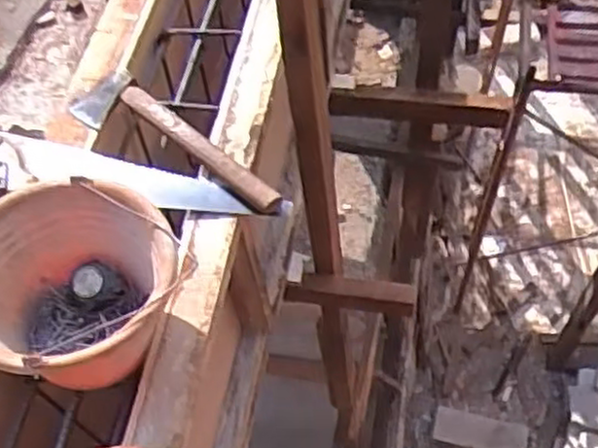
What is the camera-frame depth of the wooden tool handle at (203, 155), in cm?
100.3
